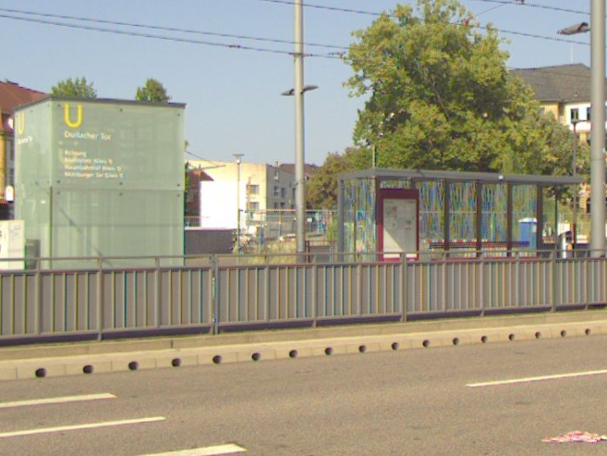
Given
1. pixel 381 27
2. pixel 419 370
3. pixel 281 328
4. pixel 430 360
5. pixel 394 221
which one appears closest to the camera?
pixel 419 370

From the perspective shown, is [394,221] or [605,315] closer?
[605,315]

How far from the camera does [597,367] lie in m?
9.14

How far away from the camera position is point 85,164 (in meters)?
21.6

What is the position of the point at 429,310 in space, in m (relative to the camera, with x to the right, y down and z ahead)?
(1.82, 1.13, 13.09)

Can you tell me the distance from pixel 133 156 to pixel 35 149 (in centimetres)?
230

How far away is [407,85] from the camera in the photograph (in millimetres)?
78566

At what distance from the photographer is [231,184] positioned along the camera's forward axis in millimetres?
50610

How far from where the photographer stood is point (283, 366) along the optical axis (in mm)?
9793

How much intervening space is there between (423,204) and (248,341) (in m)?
16.1

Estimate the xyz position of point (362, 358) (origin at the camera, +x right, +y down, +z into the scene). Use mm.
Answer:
(674, 1406, 10266)

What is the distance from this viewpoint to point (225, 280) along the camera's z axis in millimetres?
11510

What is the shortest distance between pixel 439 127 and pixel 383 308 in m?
62.6

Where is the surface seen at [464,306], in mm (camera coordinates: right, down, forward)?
(2410, 1129, 13523)

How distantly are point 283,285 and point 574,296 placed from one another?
5.66m

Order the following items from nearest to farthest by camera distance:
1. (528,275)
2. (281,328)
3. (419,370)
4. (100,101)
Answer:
(419,370), (281,328), (528,275), (100,101)

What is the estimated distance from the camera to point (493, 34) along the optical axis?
78728 millimetres

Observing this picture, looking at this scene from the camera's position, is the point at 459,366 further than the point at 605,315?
No

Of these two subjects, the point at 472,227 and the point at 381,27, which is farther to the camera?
the point at 381,27

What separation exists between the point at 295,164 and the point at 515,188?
7971 mm

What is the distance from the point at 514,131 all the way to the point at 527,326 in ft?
219

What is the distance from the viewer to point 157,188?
22.9m

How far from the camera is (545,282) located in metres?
14.1
